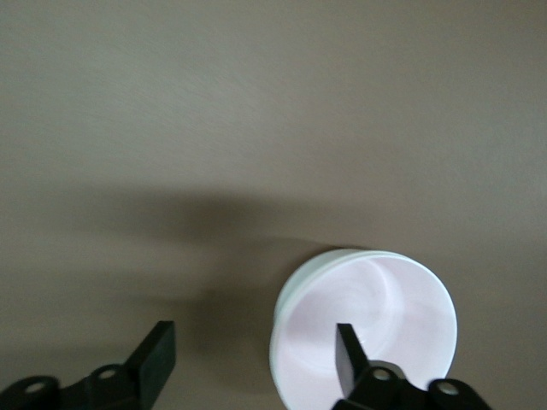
gap between jaw tips and the white bowl seen at column 397, row 307? About 0.115m.
